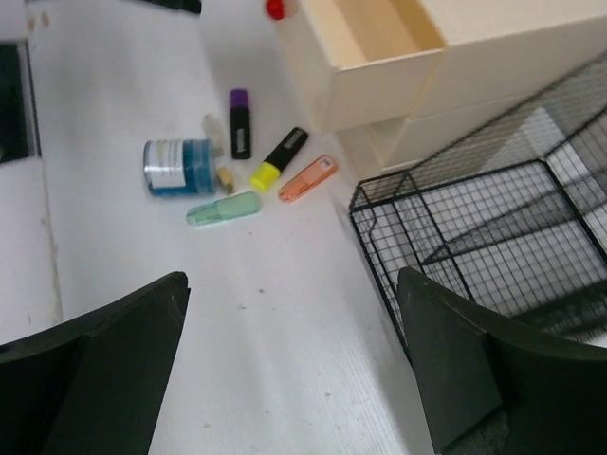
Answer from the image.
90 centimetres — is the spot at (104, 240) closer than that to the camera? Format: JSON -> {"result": true}
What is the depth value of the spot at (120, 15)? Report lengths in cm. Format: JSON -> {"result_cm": 55.9}
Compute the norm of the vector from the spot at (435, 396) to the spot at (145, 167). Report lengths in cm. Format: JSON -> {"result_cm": 37.5}
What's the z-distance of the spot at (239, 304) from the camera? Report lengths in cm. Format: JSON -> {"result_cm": 41.1}
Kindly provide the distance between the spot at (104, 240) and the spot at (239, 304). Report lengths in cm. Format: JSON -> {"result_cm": 17.2}
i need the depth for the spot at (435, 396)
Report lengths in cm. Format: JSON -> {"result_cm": 10.8}
